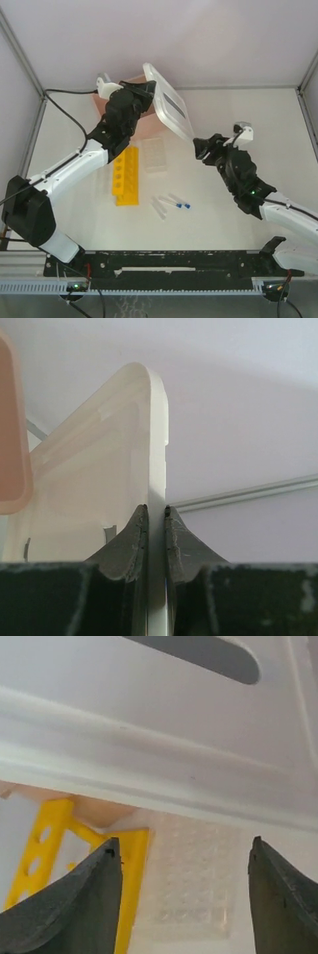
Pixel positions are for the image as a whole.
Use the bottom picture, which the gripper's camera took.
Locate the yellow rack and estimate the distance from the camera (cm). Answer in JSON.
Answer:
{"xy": [47, 844], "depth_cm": 42.0}

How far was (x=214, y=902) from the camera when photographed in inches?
15.18

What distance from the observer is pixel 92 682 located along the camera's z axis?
22.0cm

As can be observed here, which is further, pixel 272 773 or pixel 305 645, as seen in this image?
pixel 305 645

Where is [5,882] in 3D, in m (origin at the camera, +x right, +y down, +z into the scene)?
(-0.196, 0.113, 0.591)

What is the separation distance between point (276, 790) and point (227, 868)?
6.25 inches

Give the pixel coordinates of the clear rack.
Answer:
(195, 882)

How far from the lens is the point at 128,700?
0.23 metres

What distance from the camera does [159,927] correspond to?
40.8 cm

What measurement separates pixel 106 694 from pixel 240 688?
93 mm

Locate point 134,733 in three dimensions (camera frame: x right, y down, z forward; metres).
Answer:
(-0.012, -0.030, 0.219)

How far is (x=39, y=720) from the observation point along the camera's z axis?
0.20m

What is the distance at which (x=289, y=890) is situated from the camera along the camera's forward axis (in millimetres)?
97

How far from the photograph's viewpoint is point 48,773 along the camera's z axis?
194 mm

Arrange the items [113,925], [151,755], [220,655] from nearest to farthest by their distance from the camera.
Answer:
1. [113,925]
2. [151,755]
3. [220,655]

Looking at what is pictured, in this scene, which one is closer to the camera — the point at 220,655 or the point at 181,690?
the point at 181,690

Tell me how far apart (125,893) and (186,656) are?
0.828 ft

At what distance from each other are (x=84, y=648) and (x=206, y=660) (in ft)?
0.26

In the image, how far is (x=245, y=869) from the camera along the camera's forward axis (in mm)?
382
